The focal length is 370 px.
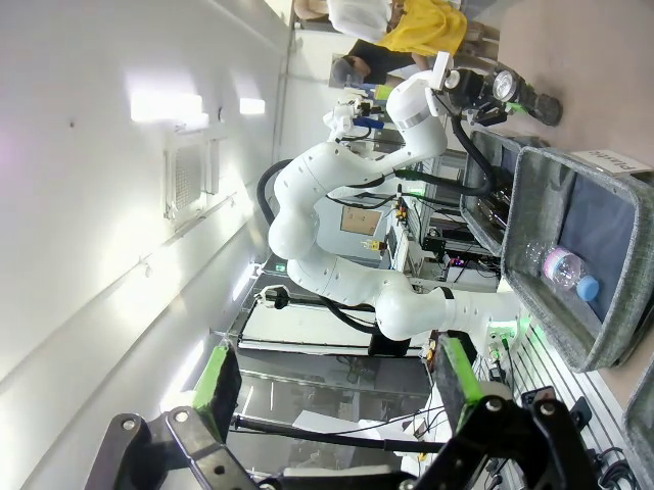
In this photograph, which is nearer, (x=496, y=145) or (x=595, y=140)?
(x=595, y=140)

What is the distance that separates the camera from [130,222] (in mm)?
2272

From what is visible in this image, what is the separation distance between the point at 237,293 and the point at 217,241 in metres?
1.016

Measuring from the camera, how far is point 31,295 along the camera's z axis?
1.447 meters

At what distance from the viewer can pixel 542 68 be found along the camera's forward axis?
0.602 metres

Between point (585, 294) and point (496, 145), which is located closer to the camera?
point (585, 294)

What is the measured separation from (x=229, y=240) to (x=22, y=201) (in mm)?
2755

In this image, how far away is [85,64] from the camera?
157.7 centimetres

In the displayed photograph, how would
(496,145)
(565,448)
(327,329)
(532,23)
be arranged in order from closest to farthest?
(565,448) < (532,23) < (496,145) < (327,329)

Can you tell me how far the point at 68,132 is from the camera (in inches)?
62.61

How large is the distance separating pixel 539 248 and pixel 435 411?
0.732 m

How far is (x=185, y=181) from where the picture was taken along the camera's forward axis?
2.948 meters

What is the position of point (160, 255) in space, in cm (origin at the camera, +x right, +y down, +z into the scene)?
(-129.7, 3.1, 268.2)

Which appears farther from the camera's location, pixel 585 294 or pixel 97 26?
pixel 97 26

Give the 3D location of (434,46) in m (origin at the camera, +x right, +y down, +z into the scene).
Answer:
(0.677, -1.298, 2.019)

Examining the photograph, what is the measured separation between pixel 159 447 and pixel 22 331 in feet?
6.588

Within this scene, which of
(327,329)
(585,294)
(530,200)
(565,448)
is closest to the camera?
(565,448)

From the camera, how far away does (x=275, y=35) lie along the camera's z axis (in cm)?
458.7

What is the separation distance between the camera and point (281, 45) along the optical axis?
16.234 ft

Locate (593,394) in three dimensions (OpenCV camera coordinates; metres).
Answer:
(0.494, 0.266, 0.523)

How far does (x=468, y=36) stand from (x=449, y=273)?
66.34 inches

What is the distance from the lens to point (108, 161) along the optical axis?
197.7 centimetres

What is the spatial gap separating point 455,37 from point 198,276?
296.6 cm
